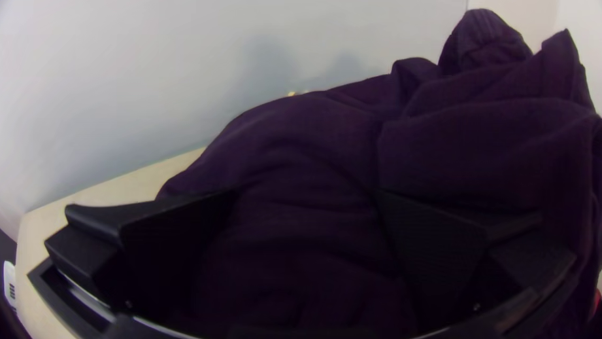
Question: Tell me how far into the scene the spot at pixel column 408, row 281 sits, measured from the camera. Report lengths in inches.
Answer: 3 in.

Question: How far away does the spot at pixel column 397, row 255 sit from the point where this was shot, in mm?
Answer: 81 mm.

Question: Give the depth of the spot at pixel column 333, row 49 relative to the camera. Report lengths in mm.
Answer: 330 mm.

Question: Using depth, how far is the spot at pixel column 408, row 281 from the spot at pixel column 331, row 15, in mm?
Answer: 343 mm.

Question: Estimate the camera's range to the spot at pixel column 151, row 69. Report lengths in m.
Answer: 0.25 m.

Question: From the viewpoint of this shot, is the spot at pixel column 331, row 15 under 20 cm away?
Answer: No.

